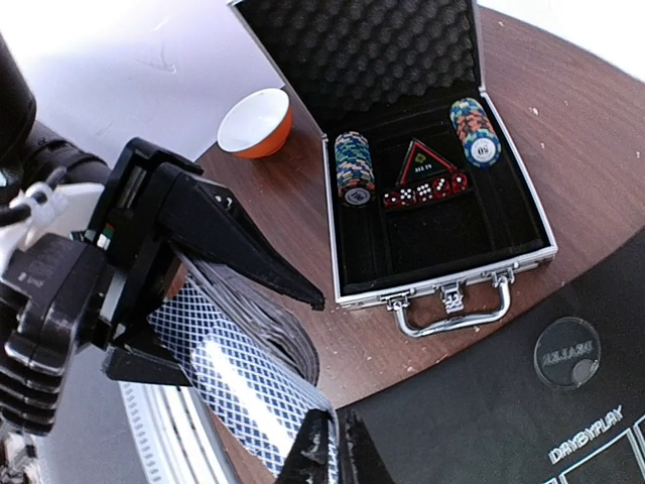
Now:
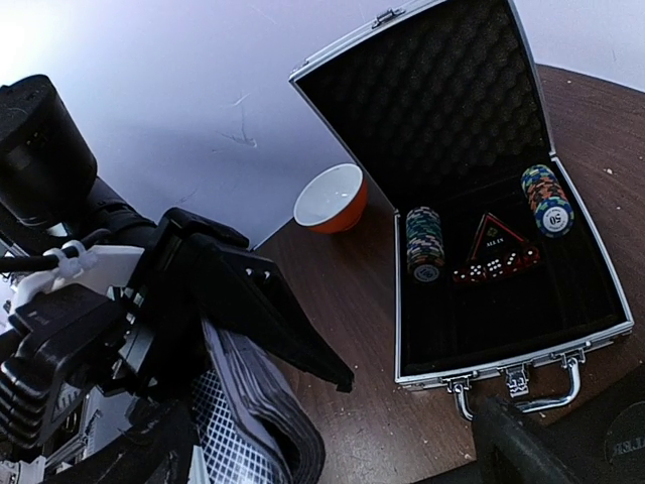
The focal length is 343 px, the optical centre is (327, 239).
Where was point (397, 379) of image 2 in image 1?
[337, 299]
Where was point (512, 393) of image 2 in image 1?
[448, 309]
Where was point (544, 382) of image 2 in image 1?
[476, 299]
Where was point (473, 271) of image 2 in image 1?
[403, 195]
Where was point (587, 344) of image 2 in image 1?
[515, 265]
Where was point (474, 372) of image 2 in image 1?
[411, 290]
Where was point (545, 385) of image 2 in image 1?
[477, 301]
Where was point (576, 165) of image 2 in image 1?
[503, 102]
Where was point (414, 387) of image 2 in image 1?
[353, 306]
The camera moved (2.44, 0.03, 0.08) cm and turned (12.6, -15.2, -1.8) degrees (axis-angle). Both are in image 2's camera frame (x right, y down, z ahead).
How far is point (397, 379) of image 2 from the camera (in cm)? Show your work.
Same point in image 1: (337, 299)
Lens distortion: too large to triangulate
Depth by eye: about 27.4 cm
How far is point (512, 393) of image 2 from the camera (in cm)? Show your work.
Same point in image 1: (448, 309)
Lens distortion: too large to triangulate
Depth by eye: about 21.9 cm
